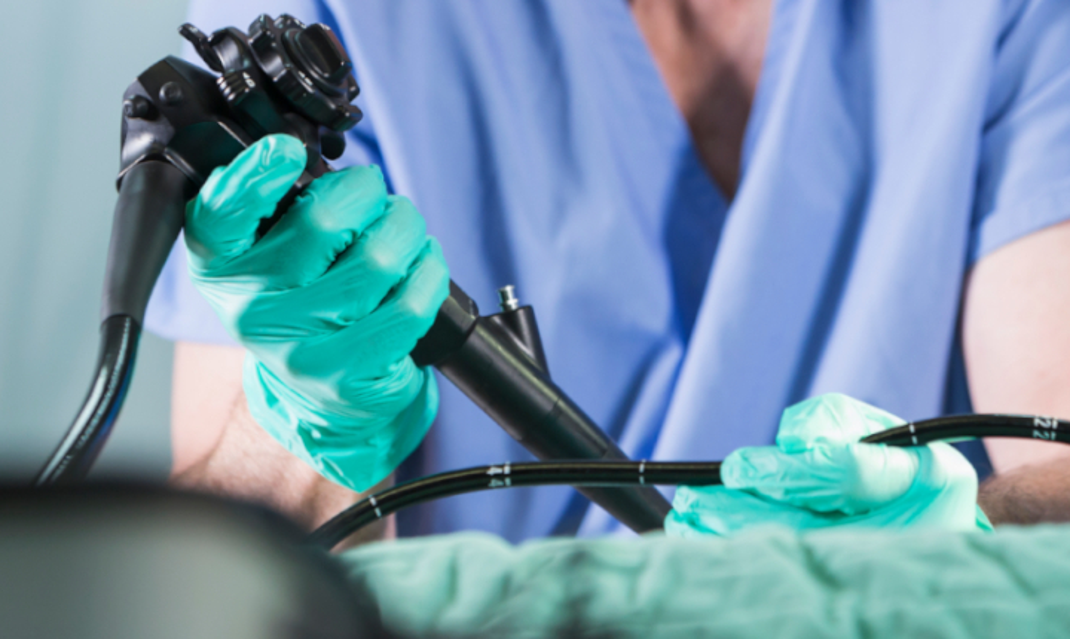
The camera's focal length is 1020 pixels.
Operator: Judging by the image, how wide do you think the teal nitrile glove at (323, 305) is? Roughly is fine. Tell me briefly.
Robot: To fit around the teal nitrile glove at (323, 305), the fingers should spread 9 cm.
